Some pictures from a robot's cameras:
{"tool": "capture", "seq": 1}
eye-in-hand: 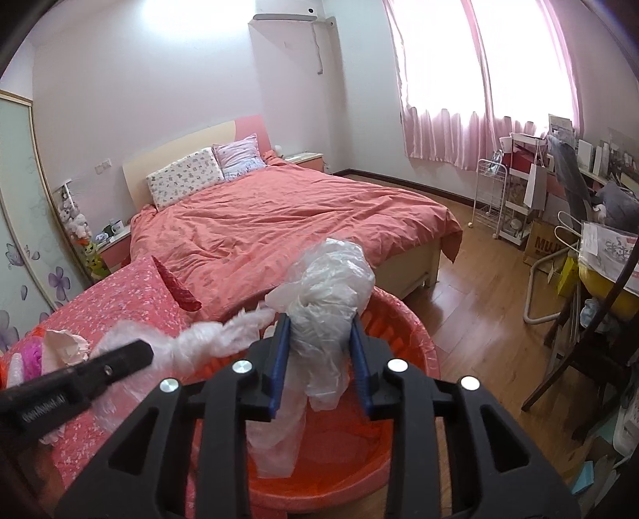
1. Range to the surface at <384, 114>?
~7.5 feet
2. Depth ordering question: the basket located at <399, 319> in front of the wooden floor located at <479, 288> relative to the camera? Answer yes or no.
yes
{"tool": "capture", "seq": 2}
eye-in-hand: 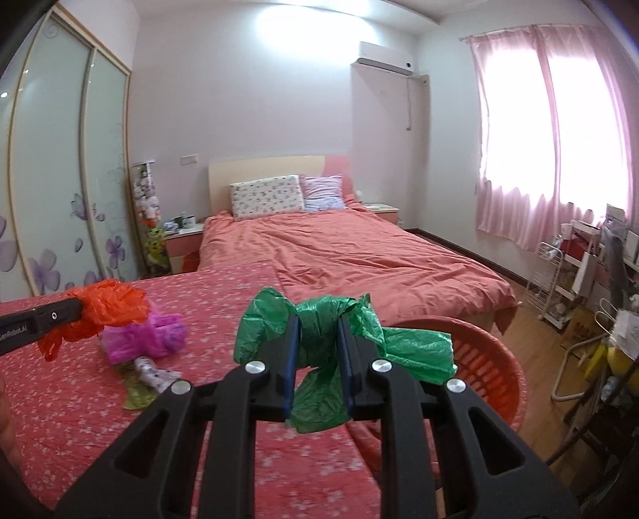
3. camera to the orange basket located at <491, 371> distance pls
~1.0 feet
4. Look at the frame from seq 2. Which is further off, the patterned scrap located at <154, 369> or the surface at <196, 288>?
the surface at <196, 288>
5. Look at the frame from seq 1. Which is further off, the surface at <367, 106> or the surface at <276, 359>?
the surface at <367, 106>
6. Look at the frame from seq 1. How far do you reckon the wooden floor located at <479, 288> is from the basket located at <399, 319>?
~4.1 feet
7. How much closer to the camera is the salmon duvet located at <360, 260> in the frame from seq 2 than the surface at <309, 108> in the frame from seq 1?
4.1 feet
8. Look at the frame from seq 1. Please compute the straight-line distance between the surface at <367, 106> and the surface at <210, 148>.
~5.9 feet
